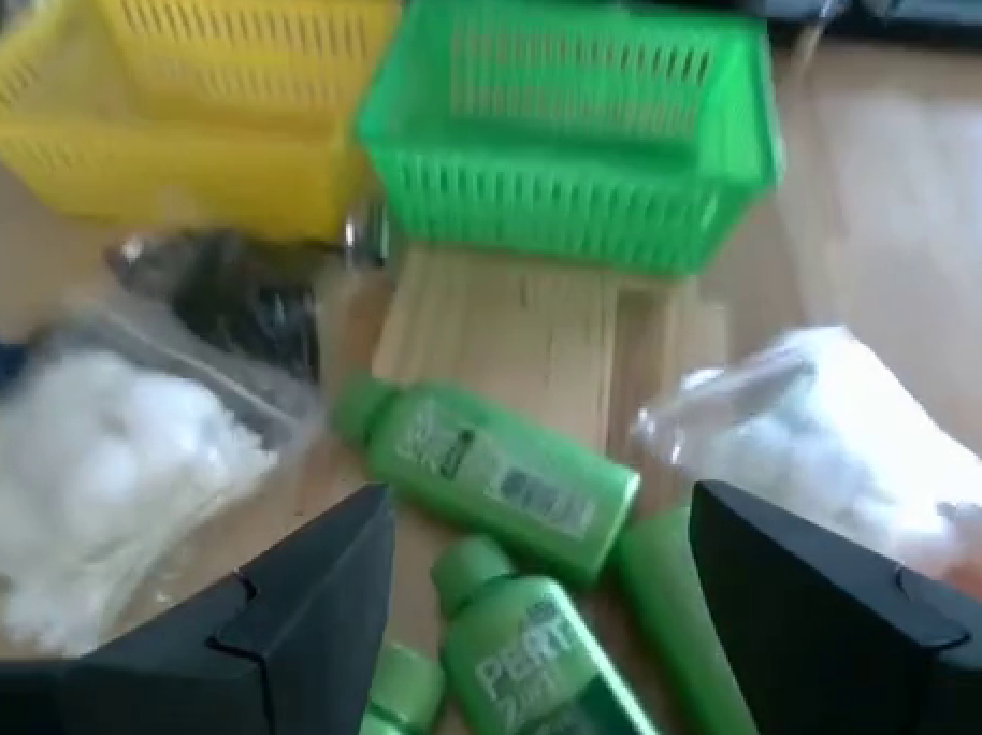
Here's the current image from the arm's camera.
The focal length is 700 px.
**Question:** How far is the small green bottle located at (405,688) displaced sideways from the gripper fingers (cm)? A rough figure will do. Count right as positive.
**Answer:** -3

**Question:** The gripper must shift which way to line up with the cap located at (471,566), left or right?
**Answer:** left

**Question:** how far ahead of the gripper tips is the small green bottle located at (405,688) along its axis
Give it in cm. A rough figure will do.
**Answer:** 4

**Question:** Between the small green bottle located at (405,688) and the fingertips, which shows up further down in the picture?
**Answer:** the small green bottle located at (405,688)

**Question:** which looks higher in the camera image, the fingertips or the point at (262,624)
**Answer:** the fingertips

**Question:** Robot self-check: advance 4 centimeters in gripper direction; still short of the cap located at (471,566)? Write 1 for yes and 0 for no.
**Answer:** 1

